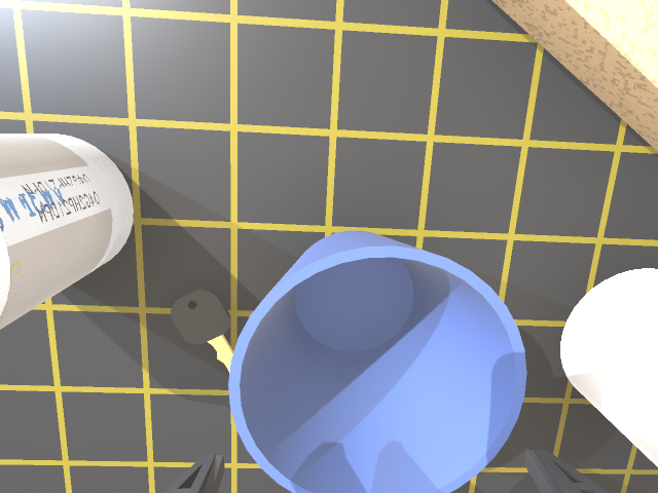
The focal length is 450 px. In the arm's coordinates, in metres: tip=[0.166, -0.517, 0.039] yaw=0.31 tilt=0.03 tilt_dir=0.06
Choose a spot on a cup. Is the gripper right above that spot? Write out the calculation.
Cup: pixel (376, 371)
Spot straight below the gripper: (344, 303)
Gap right in the image ≈ 0.012 m
Gap up in the image ≈ -0.025 m
Image right, in the arm's axes = (cos(yaw), sin(yaw)) = (cos(0.31), sin(0.31)) = (0.952, 0.305)
Image up, in the arm's axes = (-sin(yaw), cos(yaw)) = (-0.305, 0.952)
Move = gap right · image right + gap up · image up = 0.012 · (0.952, 0.305) + (-0.025) · (-0.305, 0.952) = (0.019, -0.020) m
Target = tip + move = (0.166, -0.517) + (0.019, -0.020) = (0.185, -0.537) m
Distance to move = √(0.019² + (-0.020)²) = 0.028 m
Lined up (within 0.02 m)? 0.028 ≥ 0.02, so no
